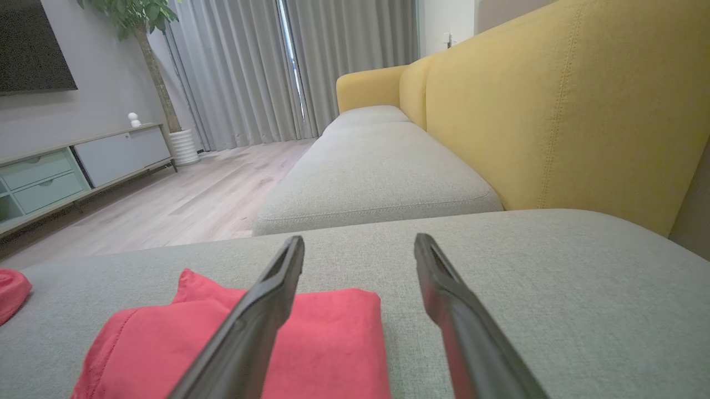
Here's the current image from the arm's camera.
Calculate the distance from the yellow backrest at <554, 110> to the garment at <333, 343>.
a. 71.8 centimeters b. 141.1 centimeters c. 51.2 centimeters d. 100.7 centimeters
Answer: c
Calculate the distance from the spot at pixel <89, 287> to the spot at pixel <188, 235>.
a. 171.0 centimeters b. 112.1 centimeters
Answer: b
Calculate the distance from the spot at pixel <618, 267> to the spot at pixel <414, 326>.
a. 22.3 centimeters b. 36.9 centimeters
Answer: a
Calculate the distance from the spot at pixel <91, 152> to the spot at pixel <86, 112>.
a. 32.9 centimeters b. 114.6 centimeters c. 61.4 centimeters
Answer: c
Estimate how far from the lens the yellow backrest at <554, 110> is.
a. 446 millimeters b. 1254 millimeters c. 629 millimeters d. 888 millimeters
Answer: a
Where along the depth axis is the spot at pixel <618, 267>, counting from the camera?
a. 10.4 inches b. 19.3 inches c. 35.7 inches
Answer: a
